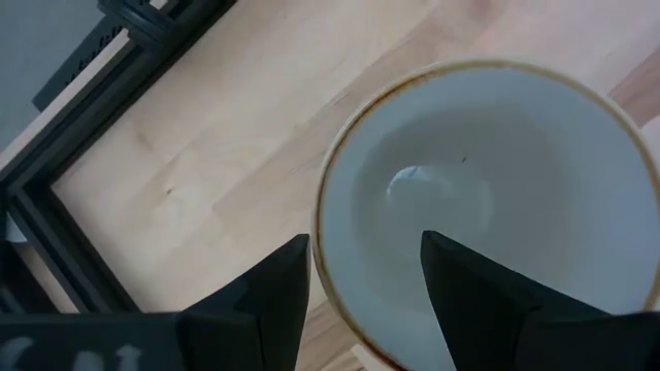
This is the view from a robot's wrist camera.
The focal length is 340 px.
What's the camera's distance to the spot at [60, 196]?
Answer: 24.9 centimeters.
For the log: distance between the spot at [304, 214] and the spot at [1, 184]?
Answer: 22.1 centimeters.
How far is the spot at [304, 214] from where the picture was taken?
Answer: 22.2 centimeters.
